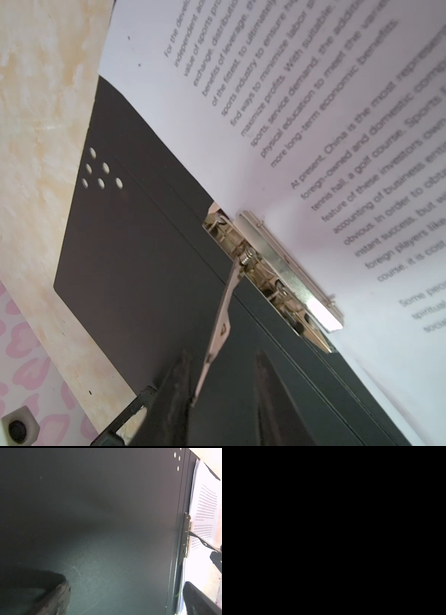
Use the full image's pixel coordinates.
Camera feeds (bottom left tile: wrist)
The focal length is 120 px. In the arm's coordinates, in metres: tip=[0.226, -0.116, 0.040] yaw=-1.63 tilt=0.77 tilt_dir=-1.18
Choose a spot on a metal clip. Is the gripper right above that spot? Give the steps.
Metal clip: at (186, 535)
Where the gripper would land: (103, 571)
Gap right in the image ≈ 0.188 m
Gap up in the image ≈ -0.001 m
Image right, in the arm's axes = (cos(yaw), sin(yaw)) = (cos(-1.63), sin(-1.63)) = (-0.059, -0.998)
Image up, in the arm's axes = (-sin(yaw), cos(yaw)) = (0.998, -0.059)
Move = gap right × image right + gap up × image up = 0.188 × (-0.059, -0.998) + (-0.001) × (0.998, -0.059) = (-0.012, -0.188) m
Goal = tip + move = (0.226, -0.116) + (-0.012, -0.188) = (0.214, -0.304) m
Length of the move = √((-0.012)² + (-0.188)²) = 0.188 m
Lined up (within 0.02 m)? 0.188 ≥ 0.02, so no
